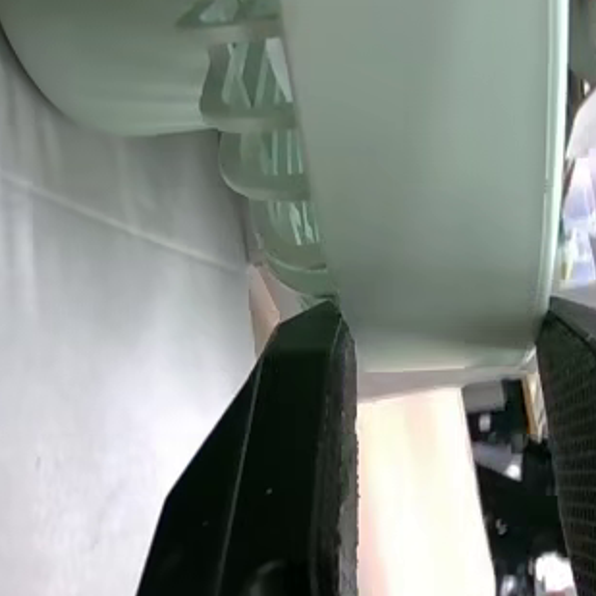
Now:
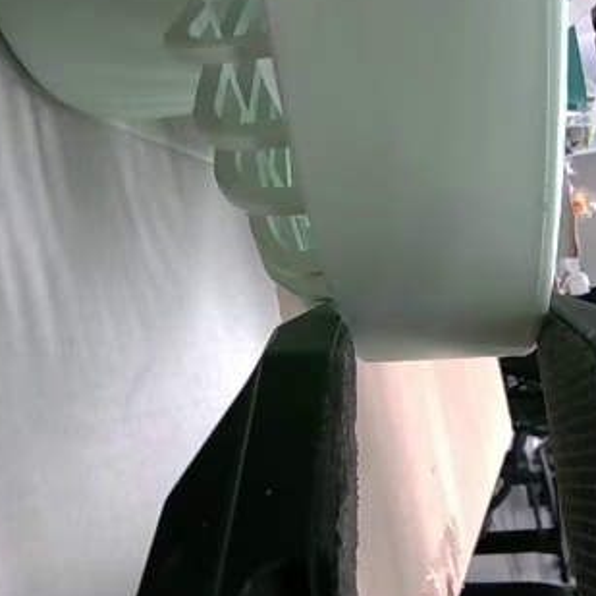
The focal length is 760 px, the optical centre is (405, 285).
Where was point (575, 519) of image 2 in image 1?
on the gripper
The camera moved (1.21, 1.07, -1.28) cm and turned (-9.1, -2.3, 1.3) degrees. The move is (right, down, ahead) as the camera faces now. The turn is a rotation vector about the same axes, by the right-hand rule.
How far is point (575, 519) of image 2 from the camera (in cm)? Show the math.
Same point in image 1: it moves with the camera, so can't triangulate
Depth by eye ≈ 7.8 cm
